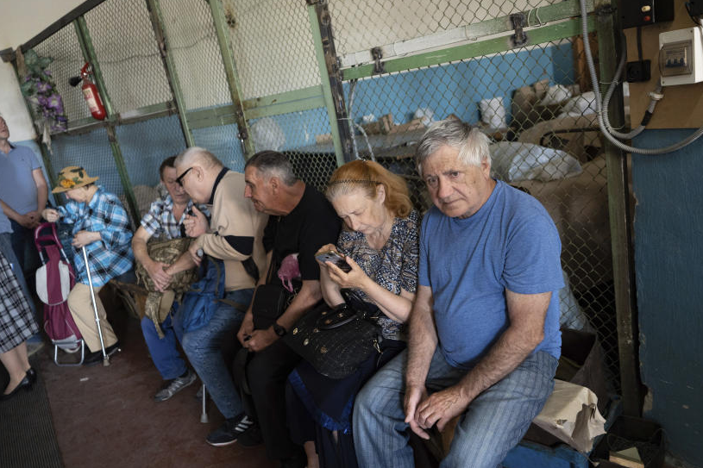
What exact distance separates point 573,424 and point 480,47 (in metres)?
1.44

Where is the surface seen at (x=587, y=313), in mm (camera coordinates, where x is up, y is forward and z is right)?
(-378, 2509, 1126)

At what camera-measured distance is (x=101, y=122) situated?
4878mm

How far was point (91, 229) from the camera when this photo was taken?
4.03 meters

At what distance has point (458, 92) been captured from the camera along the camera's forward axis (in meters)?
5.53

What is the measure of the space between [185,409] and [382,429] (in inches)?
73.3

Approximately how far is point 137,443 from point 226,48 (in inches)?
94.6

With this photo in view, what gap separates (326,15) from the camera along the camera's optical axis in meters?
2.72

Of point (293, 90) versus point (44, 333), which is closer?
point (293, 90)

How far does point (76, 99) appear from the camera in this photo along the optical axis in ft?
18.0

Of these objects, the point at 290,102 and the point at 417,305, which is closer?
the point at 417,305

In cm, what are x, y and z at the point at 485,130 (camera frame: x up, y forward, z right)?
(63, 326, 82)

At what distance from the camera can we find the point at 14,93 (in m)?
6.34

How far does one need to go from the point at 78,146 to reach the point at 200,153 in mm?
3452

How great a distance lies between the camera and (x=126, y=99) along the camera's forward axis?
15.7 ft

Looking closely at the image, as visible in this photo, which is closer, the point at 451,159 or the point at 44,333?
the point at 451,159

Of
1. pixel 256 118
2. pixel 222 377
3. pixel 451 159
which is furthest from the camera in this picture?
pixel 256 118

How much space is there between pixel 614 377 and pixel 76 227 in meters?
3.74

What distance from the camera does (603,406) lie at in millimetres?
2154

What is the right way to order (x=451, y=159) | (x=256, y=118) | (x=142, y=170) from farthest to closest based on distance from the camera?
1. (x=142, y=170)
2. (x=256, y=118)
3. (x=451, y=159)

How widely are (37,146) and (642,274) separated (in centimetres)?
671

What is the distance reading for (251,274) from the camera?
2.94 metres

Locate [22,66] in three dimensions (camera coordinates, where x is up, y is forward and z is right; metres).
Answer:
(1.81, 6.03, -3.55)
